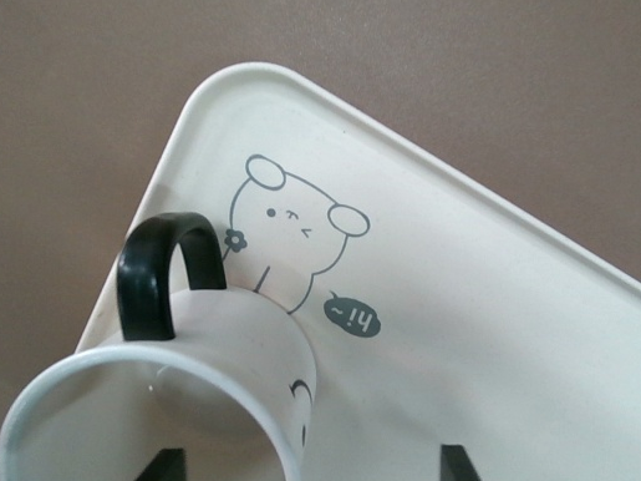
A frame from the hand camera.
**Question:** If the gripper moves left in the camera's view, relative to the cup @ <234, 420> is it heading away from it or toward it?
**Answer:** toward it

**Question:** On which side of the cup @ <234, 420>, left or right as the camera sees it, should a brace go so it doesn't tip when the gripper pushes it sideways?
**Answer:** left

